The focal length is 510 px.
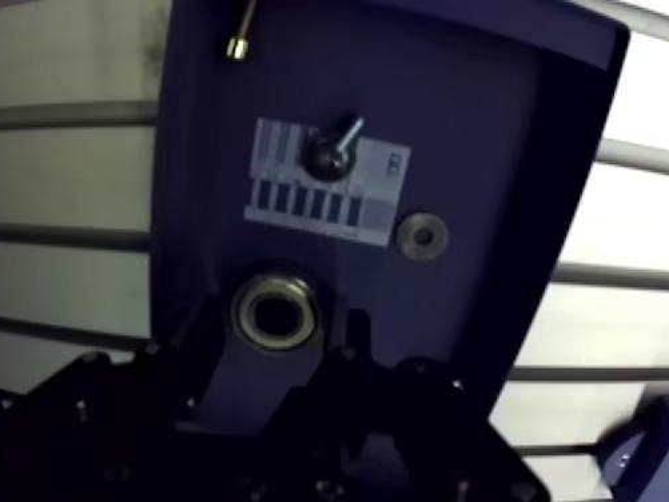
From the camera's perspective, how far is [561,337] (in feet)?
0.644

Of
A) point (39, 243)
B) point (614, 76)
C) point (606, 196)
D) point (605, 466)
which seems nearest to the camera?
point (614, 76)

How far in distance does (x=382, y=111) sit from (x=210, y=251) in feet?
0.254

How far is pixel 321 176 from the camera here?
0.540ft

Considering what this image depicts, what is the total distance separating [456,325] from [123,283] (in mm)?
134

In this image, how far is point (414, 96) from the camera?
0.504ft

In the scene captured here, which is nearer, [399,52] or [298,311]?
[399,52]

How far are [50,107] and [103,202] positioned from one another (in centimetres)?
4.5

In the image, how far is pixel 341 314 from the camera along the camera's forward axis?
16.2 cm

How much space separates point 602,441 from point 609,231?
119 millimetres

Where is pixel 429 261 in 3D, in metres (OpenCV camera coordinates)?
(0.033, 0.003, 0.177)

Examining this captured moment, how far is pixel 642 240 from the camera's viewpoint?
0.573 feet

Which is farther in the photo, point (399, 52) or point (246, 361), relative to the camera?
point (246, 361)

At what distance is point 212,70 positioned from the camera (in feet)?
0.498

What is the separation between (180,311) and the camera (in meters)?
0.177

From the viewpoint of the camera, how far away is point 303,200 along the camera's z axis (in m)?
0.171

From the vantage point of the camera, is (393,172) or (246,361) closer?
(393,172)

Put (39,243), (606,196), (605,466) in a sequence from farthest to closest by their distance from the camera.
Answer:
(605,466), (39,243), (606,196)

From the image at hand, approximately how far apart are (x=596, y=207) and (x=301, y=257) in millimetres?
110

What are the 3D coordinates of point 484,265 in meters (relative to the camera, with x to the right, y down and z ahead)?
(0.053, 0.005, 0.176)

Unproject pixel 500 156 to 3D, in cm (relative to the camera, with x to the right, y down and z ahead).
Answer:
(5.4, -3.1, 15.9)

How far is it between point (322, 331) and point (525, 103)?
10.4 centimetres

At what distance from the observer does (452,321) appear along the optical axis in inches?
7.37
